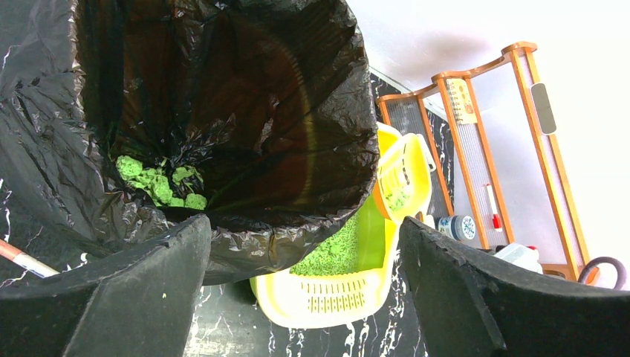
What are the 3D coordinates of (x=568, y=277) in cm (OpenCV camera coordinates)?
(53.1, 19.6, 64.8)

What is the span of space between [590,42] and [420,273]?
2.883 ft

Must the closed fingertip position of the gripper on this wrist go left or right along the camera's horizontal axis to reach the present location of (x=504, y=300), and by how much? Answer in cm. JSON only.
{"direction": "right", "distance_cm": 4.5}

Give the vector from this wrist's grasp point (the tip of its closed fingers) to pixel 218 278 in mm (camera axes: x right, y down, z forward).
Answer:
(-63, 52, 82)

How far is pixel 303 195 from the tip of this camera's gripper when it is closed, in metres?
0.20

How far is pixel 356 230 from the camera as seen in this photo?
26.07 inches

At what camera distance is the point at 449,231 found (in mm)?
808

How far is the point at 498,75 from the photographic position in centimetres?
81.8

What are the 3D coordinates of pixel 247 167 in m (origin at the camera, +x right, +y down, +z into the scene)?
(-0.085, -0.019, 0.444)

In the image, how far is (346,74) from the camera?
330 mm

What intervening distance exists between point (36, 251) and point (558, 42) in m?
1.01

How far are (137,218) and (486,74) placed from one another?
890mm

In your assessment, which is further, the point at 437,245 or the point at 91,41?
the point at 91,41

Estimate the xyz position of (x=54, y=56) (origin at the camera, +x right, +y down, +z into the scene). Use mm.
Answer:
(-139, -68, 173)

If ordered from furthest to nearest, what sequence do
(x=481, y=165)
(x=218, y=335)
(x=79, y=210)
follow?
(x=481, y=165)
(x=218, y=335)
(x=79, y=210)

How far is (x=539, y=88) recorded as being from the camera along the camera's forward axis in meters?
0.63

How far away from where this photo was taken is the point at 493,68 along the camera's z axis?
71.3cm

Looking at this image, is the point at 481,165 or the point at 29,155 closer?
the point at 29,155

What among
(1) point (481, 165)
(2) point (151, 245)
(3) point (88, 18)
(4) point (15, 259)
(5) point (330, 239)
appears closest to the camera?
(2) point (151, 245)

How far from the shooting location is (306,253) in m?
0.26

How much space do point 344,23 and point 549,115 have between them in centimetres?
53.0

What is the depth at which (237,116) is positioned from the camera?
47.7 cm

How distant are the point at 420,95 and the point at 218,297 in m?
0.68

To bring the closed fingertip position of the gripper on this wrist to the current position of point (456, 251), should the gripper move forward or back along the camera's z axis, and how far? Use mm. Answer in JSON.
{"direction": "back", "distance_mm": 52}

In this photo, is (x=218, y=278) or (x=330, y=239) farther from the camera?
(x=330, y=239)

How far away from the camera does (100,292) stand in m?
0.07
